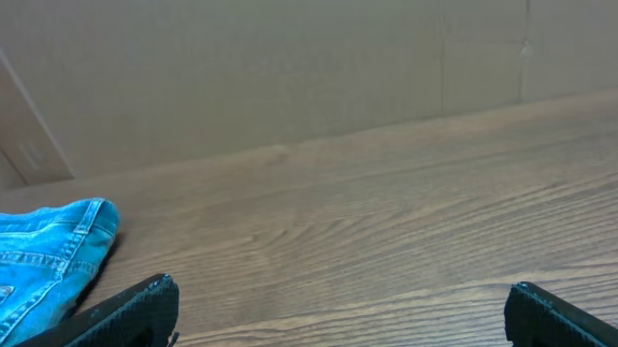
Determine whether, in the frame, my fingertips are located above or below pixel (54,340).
In the frame, the fingertips are above pixel (54,340).

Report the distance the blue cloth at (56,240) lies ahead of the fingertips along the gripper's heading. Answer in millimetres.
216 mm from the fingertips.

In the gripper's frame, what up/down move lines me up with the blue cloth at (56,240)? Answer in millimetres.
Shift 147 mm down.

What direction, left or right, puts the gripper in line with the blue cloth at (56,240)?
My answer: left.

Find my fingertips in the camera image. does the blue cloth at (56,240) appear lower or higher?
The blue cloth at (56,240) is higher in the camera image.

